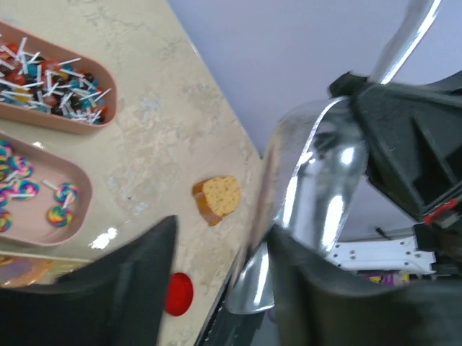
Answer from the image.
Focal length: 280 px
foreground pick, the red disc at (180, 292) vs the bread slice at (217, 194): The red disc.
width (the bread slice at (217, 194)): 7.8cm.
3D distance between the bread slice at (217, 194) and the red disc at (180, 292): 18.9cm.
